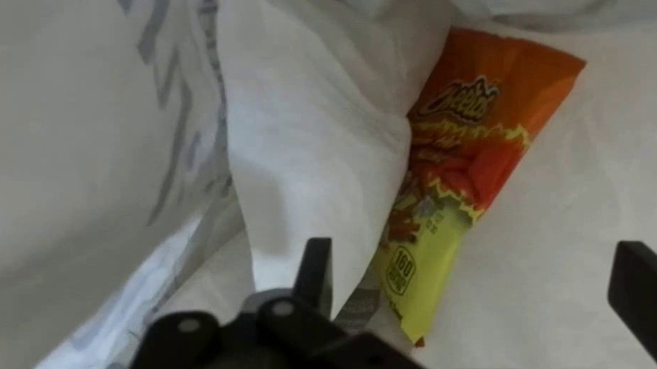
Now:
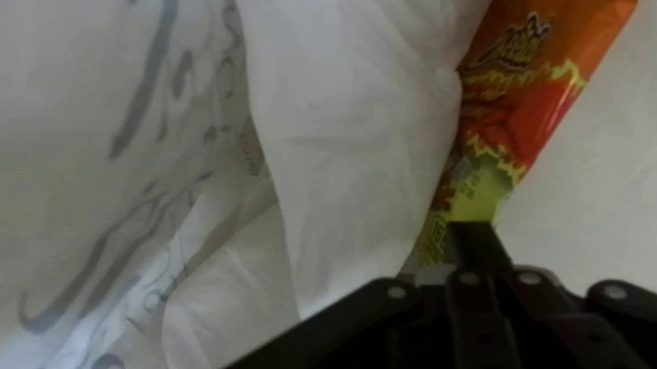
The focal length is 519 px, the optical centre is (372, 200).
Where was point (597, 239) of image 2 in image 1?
[531, 264]
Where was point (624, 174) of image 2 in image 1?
[552, 211]
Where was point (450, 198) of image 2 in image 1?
[415, 231]
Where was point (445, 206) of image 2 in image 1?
[411, 239]
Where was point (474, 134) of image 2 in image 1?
[435, 177]
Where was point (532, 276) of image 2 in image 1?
on the gripper
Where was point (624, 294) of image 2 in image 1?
on the gripper
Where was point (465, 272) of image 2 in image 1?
on the gripper
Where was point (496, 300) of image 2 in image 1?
on the gripper
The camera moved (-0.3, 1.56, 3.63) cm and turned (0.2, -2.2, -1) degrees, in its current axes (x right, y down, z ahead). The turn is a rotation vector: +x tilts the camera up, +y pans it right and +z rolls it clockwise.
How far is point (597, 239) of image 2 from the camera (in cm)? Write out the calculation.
Same point in image 1: (531, 264)
Lens distortion: small
With the camera's turn undone = (531, 264) rotated by (-0.2, 2.2, 1) degrees = (552, 270)
Parallax in x = 552 - 597 = -45 px
Pixels from centre = 552 - 372 = 180 px
Depth = (focal length * move right - pixels from centre * move ahead) / parallax = (519 * (-0.3) - 180 * 3.63) / (-45) = (-155.7 - 653.4) / (-45) = -809.1 / (-45) = 18.0 cm
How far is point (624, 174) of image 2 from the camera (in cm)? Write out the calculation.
Same point in image 1: (552, 211)
Lens distortion: small
With the camera's turn undone = (552, 211) rotated by (-0.2, 2.2, 1) degrees = (574, 216)
Parallax in x = 574 - 624 = -50 px
Pixels from centre = 574 - 372 = 202 px
Depth = (focal length * move right - pixels from centre * move ahead) / parallax = (519 * (-0.3) - 202 * 3.63) / (-50) = (-155.7 - 733.26) / (-50) = -888.96 / (-50) = 17.8 cm
